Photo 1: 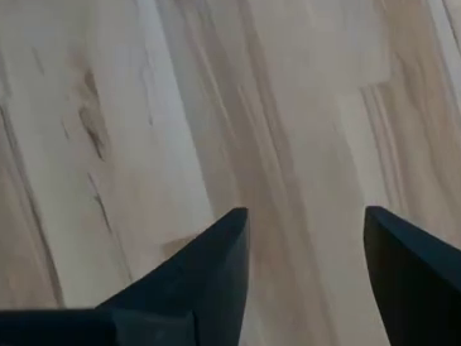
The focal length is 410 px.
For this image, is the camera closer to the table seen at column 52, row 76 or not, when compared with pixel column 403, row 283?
no
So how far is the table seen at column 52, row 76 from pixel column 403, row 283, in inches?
8.7
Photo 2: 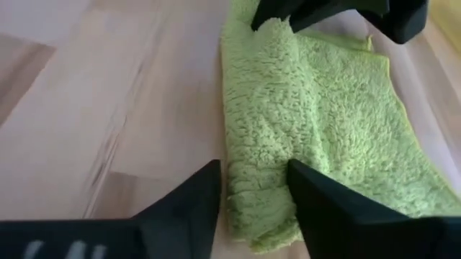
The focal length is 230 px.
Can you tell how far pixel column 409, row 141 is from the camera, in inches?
5.9
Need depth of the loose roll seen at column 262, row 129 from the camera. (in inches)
4.5
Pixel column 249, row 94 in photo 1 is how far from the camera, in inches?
9.4
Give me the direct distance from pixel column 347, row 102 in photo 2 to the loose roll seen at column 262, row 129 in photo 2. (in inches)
2.8
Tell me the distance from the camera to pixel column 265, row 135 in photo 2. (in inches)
4.4
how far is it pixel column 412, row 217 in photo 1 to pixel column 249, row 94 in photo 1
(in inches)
4.8
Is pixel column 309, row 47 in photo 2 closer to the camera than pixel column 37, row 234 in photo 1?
yes
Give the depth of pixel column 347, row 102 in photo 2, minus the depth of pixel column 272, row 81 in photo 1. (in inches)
-3.6
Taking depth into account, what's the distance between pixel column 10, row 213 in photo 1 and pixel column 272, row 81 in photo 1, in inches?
6.4
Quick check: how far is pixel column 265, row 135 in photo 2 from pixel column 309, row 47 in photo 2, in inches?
3.5
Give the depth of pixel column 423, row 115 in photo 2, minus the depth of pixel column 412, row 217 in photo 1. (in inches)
-2.8
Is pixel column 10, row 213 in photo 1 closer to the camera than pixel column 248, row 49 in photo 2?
no
